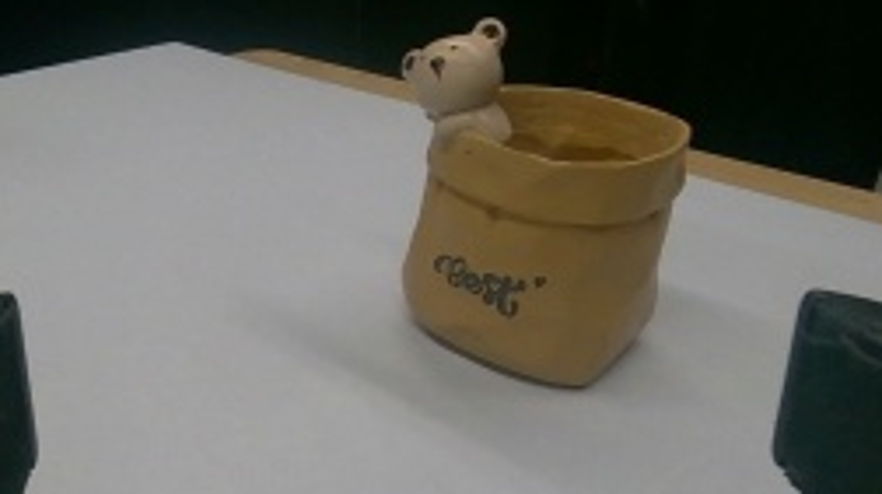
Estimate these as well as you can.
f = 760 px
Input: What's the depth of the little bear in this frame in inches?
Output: 8.8 inches
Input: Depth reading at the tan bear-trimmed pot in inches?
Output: 8.5 inches
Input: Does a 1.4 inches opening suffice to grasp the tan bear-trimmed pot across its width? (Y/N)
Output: N
